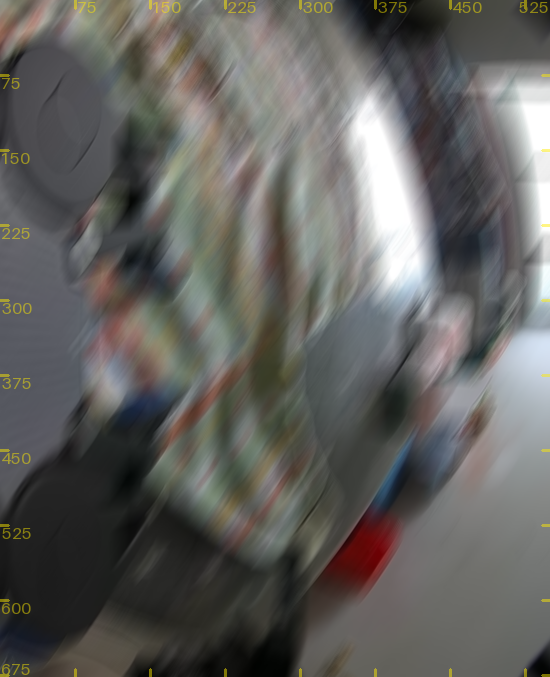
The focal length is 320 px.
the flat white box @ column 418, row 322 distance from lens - 17.9in.
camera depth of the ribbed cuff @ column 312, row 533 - 12.4in.
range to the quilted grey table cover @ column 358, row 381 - 13.9in.
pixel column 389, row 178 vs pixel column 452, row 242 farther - Pixel column 452, row 242.
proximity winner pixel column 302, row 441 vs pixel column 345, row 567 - Pixel column 302, row 441.
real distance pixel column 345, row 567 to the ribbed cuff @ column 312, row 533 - 43.0in.
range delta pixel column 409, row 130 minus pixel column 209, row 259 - 39.3in.
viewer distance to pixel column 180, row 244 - 6.9in.
